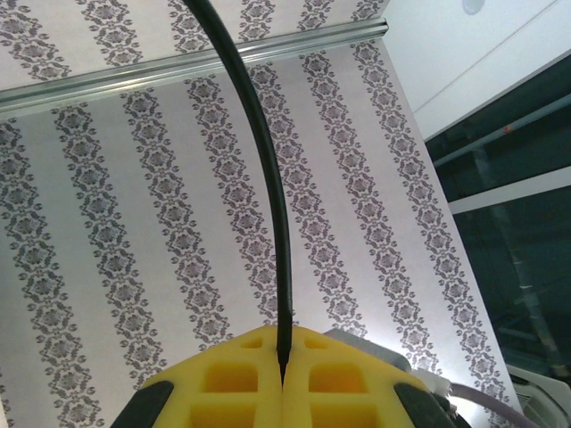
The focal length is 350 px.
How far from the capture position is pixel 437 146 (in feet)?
8.695

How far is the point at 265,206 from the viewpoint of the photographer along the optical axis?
2.450ft

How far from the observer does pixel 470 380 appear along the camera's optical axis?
2.567ft

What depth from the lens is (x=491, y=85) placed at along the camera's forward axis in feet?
6.196

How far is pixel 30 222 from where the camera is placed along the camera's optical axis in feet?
2.158

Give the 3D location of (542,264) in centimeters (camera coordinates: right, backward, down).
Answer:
(168.8, -222.4, 30.4)

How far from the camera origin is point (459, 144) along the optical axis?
2453 millimetres

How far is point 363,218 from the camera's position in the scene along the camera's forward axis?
30.77 inches

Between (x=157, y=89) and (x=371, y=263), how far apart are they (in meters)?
0.592

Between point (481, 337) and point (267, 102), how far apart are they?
722 mm

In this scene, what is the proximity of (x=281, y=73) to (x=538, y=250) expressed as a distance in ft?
7.383

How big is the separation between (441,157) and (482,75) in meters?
0.789

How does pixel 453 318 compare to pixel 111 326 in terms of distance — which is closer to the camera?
pixel 111 326

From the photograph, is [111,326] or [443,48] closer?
[111,326]

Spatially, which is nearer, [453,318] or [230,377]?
[230,377]

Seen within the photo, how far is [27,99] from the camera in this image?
26.07 inches

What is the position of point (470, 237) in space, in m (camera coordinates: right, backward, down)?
(1.461, -2.667, 0.158)

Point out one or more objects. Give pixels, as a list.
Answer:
- thin black cable (268, 178)
